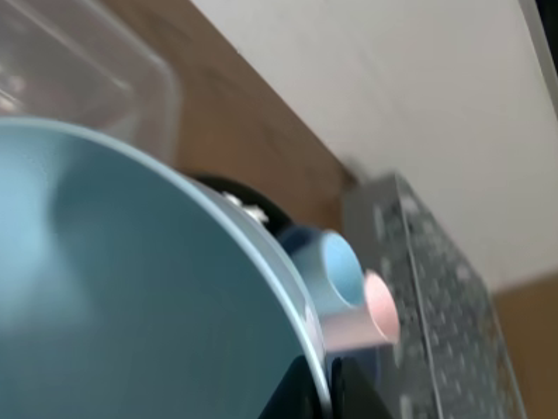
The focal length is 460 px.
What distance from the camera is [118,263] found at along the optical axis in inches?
5.10

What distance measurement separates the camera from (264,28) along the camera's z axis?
2.028 feet

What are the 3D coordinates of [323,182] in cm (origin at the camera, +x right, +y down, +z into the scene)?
(7.4, -4.4, 72.8)

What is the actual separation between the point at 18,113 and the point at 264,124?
35.1 cm

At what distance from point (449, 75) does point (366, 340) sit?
0.434 metres

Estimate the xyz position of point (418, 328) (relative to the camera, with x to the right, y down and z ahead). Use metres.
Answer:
(0.174, 0.148, 0.551)

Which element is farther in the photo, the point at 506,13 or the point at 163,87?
the point at 506,13

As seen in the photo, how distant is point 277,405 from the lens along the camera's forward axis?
0.072 metres

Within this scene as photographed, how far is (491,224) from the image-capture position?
97.7cm

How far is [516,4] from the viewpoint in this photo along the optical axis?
592 mm

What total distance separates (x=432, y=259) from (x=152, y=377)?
776mm

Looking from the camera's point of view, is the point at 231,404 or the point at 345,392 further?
the point at 231,404

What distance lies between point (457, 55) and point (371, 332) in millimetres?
435

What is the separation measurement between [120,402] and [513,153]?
2.767 ft

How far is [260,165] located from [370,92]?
0.233m

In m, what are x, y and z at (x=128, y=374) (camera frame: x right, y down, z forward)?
(-0.043, 0.048, 0.136)

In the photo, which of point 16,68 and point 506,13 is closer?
point 16,68

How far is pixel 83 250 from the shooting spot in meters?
0.129

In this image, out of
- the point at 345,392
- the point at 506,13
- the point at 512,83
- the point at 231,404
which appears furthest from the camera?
the point at 512,83

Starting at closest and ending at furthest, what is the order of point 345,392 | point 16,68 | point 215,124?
point 345,392
point 16,68
point 215,124

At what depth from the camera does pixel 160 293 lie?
0.130 meters

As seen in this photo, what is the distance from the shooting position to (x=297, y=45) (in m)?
0.638

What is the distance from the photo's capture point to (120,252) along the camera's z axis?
0.128 metres
